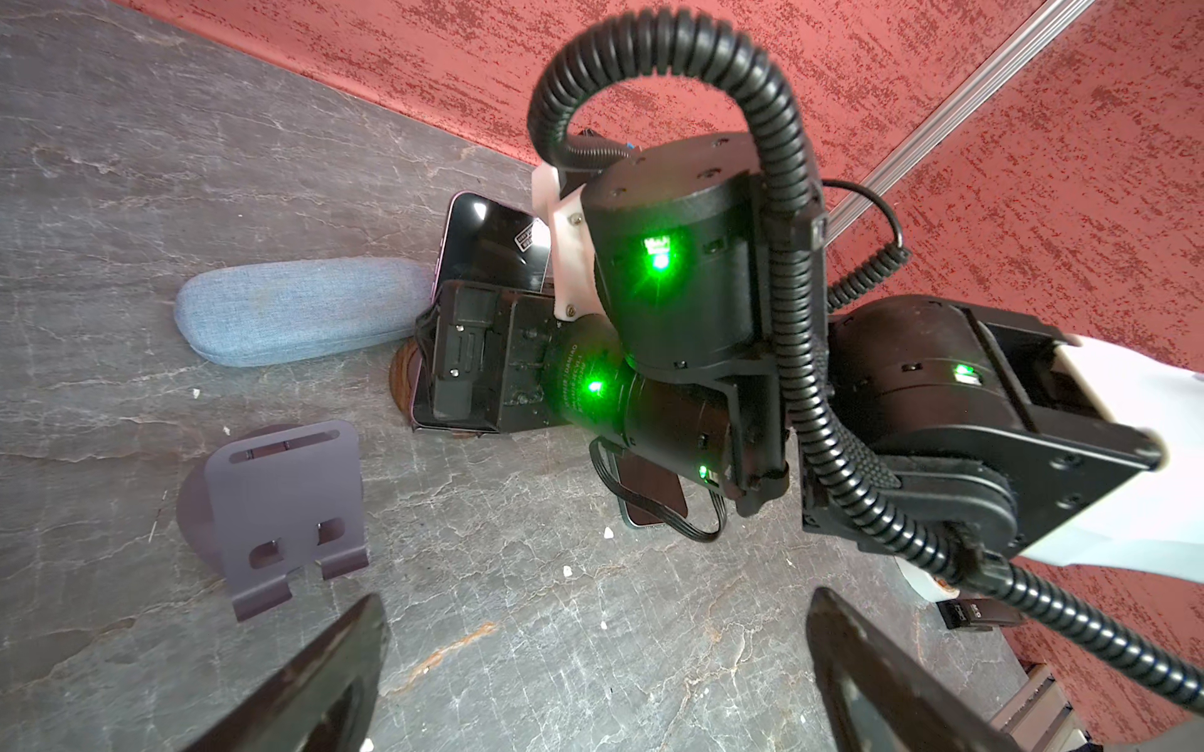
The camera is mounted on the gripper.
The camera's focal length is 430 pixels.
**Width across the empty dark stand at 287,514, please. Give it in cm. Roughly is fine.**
9

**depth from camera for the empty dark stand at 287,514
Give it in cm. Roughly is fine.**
21

